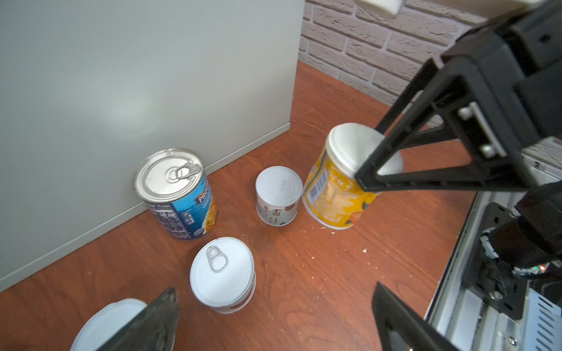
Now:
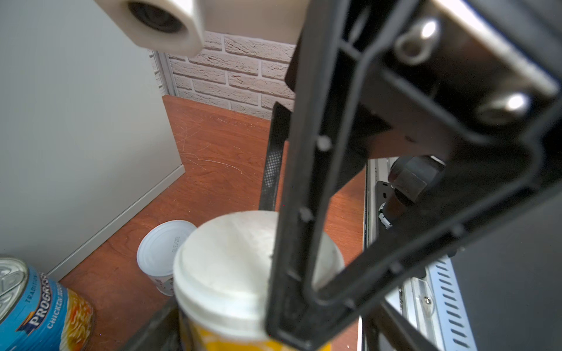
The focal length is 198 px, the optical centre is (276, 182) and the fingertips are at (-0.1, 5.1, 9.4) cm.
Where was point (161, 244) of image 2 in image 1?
[272, 181]
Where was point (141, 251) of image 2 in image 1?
[258, 181]
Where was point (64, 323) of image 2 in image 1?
[208, 208]
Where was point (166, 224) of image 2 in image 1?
[276, 167]
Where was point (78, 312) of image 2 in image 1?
[213, 206]
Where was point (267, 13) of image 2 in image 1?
out of view
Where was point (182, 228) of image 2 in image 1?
[288, 174]
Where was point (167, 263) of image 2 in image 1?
[275, 197]
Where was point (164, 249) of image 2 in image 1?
[274, 185]
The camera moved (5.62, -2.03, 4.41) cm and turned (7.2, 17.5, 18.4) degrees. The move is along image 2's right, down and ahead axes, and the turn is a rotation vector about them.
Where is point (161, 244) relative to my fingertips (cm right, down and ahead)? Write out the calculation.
In image 1: (272, 181)
Lens distortion: small
Corrected for the turn = (272, 181) rotated by (-7.2, -17.5, -18.4) degrees = (214, 218)
Parallax in x = 214 - 161 = 53 px
Pixels from centre = 214 - 276 = -62 px
Depth = (focal length * move right - pixels from centre * move ahead) / parallax = (198 * 5.62 - (-62) * 4.41) / 53 = (1112.76 - (-273.42)) / 53 = 1386.18 / 53 = 26.2 cm
Right of the camera ≈ -15.2 cm
Down from the camera ≈ 7.7 cm
From the fingertips = (right, down, depth) - fingertips = (-15.2, 7.7, 26.2) - (-0.1, 5.1, 9.4) = (-15.1, 2.6, 16.8) cm
Between the fingers? no
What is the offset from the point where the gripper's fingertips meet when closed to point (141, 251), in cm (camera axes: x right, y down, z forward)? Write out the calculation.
In image 1: (258, 181)
Lens distortion: small
Corrected for the turn = (258, 181) rotated by (-7.2, -17.5, -18.4) degrees = (199, 223)
Parallax in x = 199 - 141 = 58 px
Pixels from centre = 199 - 276 = -77 px
Depth = (focal length * move right - pixels from centre * move ahead) / parallax = (198 * 5.62 - (-77) * 4.41) / 58 = (1112.76 - (-339.57)) / 58 = 1452.33 / 58 = 25.0 cm
Right of the camera ≈ -17.0 cm
Down from the camera ≈ 8.1 cm
From the fingertips = (right, down, depth) - fingertips = (-17.0, 8.1, 25.0) - (-0.1, 5.1, 9.4) = (-16.9, 3.0, 15.6) cm
Between the fingers? no
